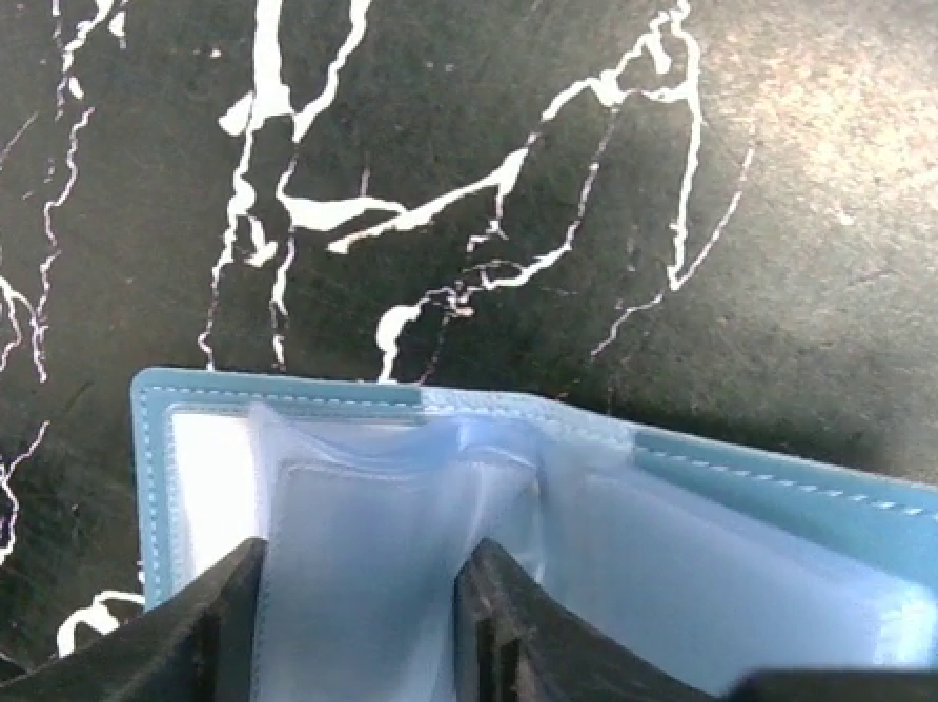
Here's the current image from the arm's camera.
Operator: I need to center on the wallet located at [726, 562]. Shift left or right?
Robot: right
